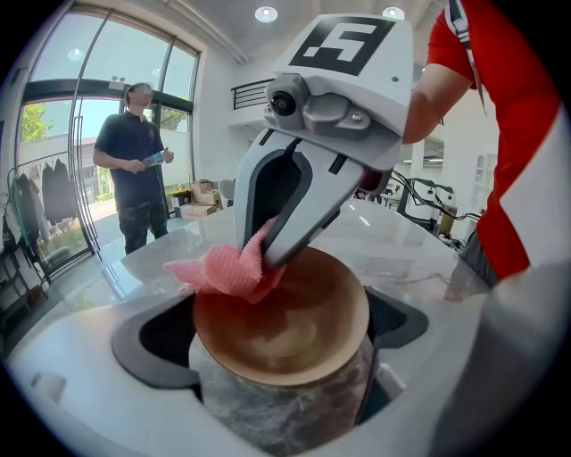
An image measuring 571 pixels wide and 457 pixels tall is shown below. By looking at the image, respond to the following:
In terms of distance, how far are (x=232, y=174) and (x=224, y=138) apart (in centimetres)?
120.9

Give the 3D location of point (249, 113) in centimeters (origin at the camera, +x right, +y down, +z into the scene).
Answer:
(-97.9, -339.4, 330.7)

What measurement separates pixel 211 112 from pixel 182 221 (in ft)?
9.95

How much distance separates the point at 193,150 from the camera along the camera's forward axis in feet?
9.38

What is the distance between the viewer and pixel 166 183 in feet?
7.86

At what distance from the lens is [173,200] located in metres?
2.54

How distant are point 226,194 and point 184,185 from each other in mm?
2460

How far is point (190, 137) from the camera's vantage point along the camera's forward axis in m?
2.68

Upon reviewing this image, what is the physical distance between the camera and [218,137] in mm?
3302

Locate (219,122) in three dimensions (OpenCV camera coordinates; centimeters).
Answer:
(-182.1, -305.1, 318.1)

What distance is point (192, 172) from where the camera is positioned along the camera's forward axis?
119.67 inches

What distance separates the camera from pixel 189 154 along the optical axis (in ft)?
9.28

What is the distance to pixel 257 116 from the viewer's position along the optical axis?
3.30 metres

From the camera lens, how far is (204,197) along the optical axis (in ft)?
9.24

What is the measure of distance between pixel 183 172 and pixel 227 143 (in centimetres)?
176.0

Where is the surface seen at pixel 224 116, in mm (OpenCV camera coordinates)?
(-1753, -3356, 3253)
